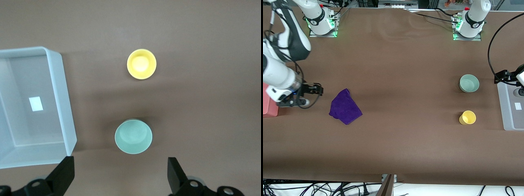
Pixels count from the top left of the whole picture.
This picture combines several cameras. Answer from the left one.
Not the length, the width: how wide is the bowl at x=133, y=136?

I'd put it at 11.9cm.

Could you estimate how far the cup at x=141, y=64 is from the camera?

47.6cm, roughly.

